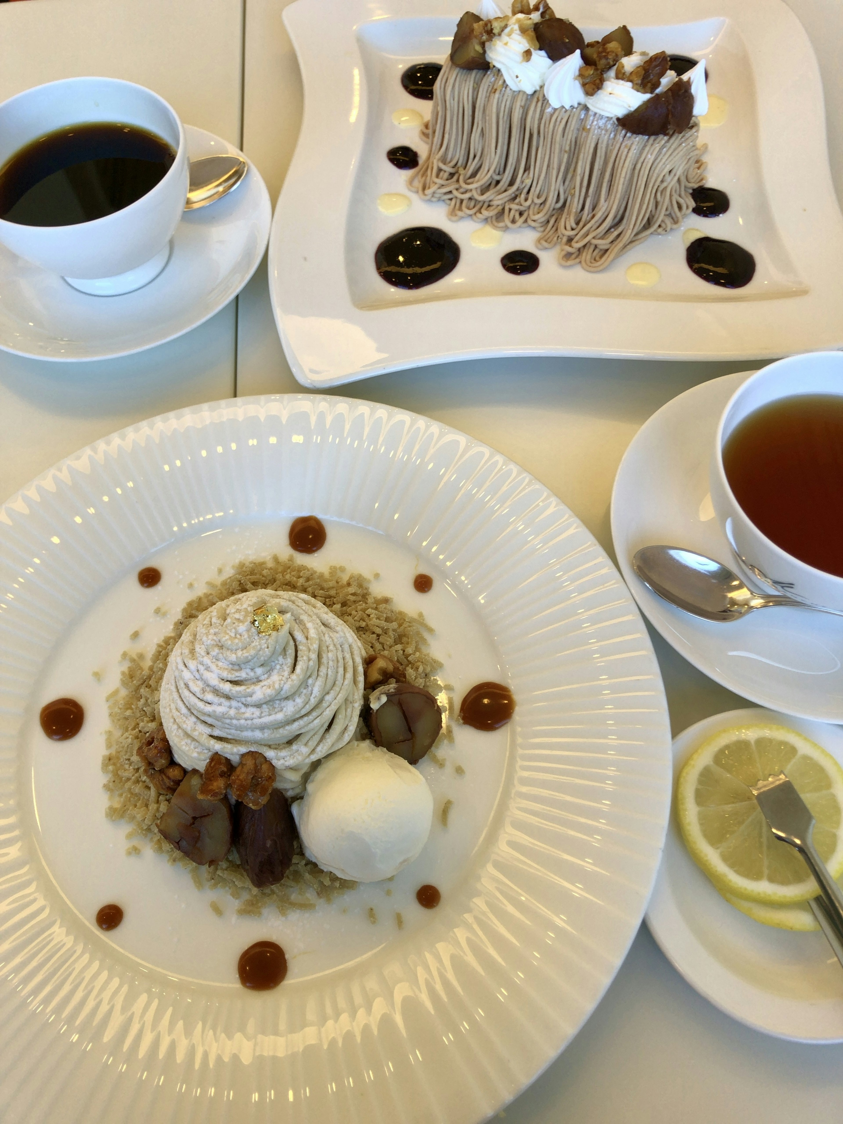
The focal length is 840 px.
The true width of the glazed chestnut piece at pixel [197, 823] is 24 mm.
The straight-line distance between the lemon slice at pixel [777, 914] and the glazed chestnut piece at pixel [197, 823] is 189 mm.
